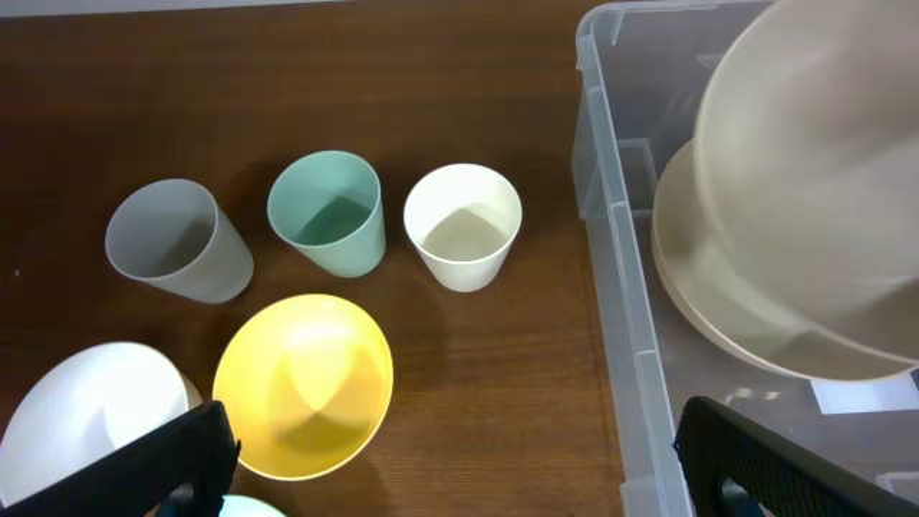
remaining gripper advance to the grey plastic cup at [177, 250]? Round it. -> 25 cm ahead.
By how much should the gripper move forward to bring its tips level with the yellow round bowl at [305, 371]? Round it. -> Approx. 21 cm.
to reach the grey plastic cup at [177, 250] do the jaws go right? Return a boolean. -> False
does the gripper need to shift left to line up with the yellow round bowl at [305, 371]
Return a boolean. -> True
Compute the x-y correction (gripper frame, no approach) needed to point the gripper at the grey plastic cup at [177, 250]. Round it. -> Go 22 cm left and 8 cm down.
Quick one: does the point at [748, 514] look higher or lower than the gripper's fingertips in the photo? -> In the photo, the point at [748, 514] appears lower than the gripper's fingertips.
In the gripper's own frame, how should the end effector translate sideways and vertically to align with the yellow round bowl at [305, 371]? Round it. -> Go 12 cm left and 16 cm down.
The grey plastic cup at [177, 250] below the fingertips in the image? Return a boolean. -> False.
